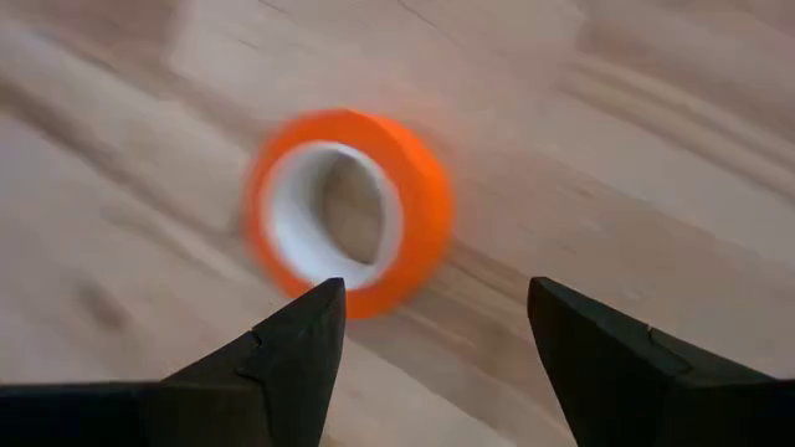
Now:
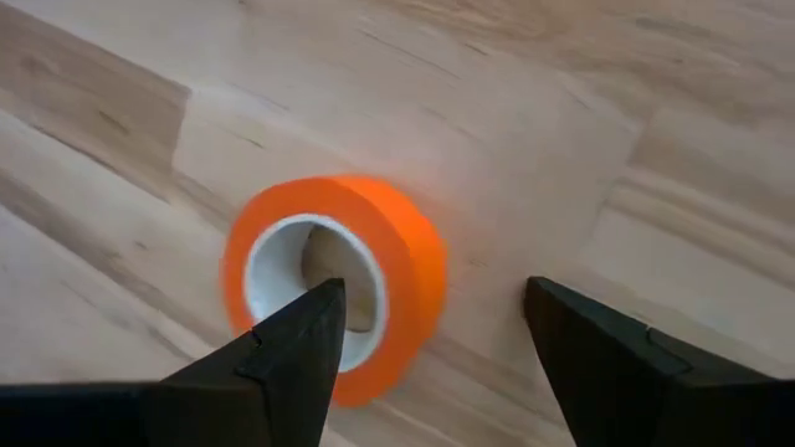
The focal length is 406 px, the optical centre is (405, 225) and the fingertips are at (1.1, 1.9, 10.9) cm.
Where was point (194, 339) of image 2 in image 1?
[201, 240]
